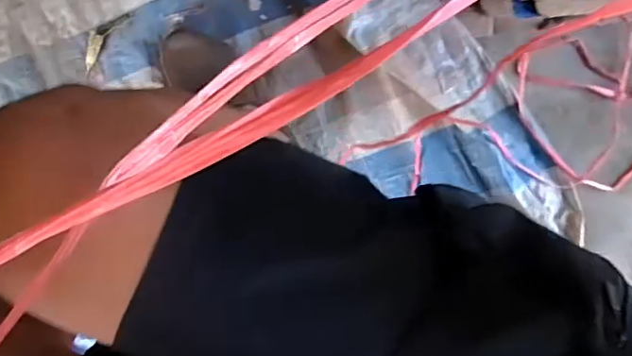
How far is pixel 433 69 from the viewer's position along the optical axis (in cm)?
70.4

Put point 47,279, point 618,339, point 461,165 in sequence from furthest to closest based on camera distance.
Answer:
point 461,165 → point 618,339 → point 47,279

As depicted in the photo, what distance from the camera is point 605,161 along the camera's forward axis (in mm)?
743

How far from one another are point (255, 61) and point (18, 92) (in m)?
0.717

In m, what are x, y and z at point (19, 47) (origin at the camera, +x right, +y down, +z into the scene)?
(-0.444, -0.195, 0.750)

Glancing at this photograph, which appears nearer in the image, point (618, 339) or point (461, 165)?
point (618, 339)

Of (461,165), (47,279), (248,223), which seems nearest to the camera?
(47,279)

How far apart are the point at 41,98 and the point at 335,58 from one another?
528 mm

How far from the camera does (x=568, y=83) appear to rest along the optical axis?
747mm

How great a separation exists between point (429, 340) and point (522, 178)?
0.488 m

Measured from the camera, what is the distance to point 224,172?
27.5cm

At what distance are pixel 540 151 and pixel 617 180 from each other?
0.107 meters

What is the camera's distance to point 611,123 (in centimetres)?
74.2

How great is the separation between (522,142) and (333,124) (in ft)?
0.758

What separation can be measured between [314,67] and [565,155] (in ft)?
1.094

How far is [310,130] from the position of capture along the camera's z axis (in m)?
0.739

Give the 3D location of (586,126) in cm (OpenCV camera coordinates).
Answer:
(33.1, -6.6, 74.5)

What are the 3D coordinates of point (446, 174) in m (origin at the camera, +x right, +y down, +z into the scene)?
(0.158, -0.005, 0.719)

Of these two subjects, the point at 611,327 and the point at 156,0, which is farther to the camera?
the point at 156,0

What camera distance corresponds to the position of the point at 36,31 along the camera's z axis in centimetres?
75.3

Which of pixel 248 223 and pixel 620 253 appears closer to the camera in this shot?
pixel 248 223

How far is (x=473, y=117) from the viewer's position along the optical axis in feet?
2.297

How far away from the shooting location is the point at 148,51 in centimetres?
74.6
